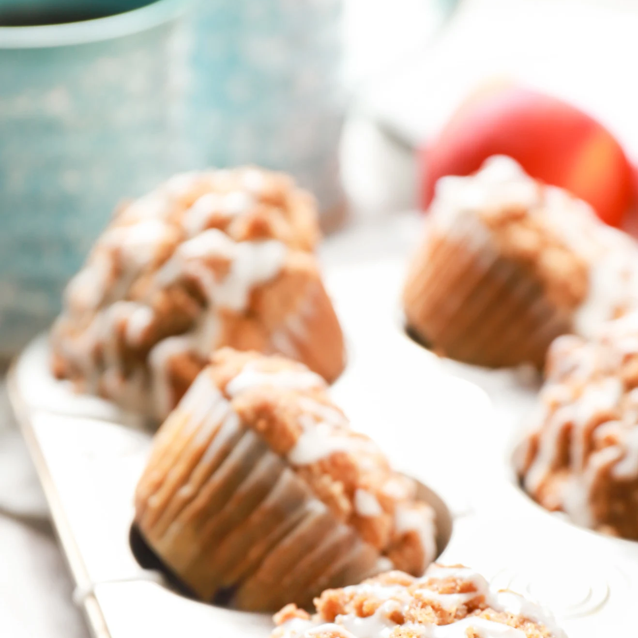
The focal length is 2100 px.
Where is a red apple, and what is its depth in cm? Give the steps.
Position in the image: (532, 146)
Edge pixels: (442, 129), (630, 171)
Apparent size = sqrt((630 - 442)^2 + (171 - 129)^2) = 193 px
Physical size: about 6.0 cm
Depth = focal length * physical size / apparent size = 2100 * 6.0 / 193 = 65.3 cm
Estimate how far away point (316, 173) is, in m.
0.707
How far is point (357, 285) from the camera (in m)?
0.623
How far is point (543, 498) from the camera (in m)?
0.523
